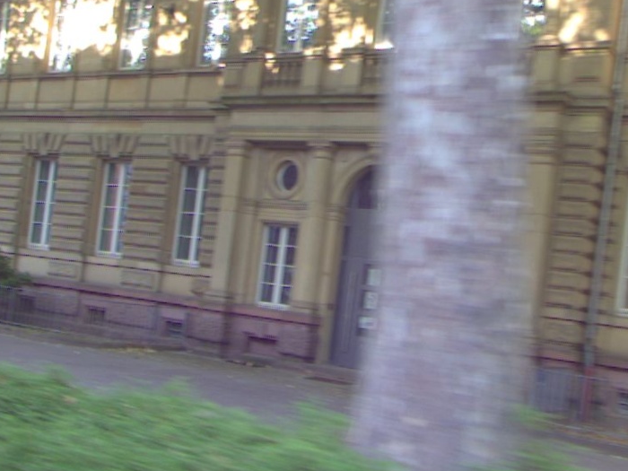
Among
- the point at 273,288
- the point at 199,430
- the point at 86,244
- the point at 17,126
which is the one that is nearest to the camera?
the point at 199,430

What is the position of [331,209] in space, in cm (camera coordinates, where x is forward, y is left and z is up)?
(1735, -35, 47)

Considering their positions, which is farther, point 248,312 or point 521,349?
point 248,312

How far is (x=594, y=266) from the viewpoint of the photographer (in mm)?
15057

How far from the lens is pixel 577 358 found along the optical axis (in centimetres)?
1442

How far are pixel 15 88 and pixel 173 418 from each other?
19.6 meters

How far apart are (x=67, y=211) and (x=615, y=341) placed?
13486 millimetres

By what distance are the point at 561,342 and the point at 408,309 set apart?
1049 cm

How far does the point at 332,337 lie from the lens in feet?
57.1

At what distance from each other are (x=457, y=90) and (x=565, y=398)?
10684mm

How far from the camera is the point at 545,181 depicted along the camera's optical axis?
1492cm

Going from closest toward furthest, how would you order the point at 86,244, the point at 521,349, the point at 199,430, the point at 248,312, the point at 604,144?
the point at 521,349 → the point at 199,430 → the point at 604,144 → the point at 248,312 → the point at 86,244

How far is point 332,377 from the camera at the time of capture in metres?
16.5

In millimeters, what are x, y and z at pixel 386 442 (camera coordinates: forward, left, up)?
(4905, -410, -1124)

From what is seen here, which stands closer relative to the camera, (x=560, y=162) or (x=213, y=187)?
(x=560, y=162)

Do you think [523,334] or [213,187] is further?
[213,187]

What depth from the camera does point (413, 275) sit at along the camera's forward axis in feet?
16.1

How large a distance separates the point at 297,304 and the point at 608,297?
5754 millimetres

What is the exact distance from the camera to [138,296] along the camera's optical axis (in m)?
20.4

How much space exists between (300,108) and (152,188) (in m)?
4.81

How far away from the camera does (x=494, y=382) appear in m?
4.65

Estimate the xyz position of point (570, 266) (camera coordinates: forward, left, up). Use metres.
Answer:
(14.75, -4.29, -0.50)

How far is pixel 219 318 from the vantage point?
1811 cm
